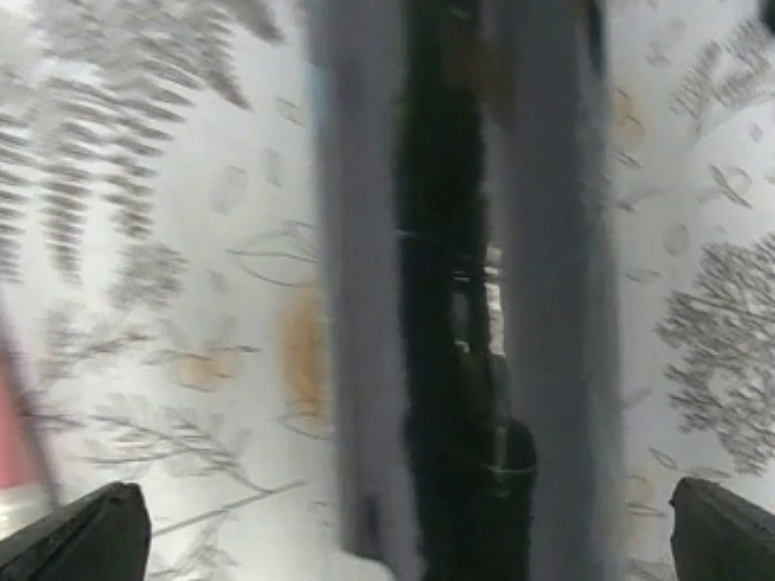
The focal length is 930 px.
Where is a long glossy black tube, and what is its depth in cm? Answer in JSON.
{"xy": [457, 54], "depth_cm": 17.5}
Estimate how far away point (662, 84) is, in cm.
22.9
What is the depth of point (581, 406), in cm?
18.5
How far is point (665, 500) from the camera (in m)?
0.24
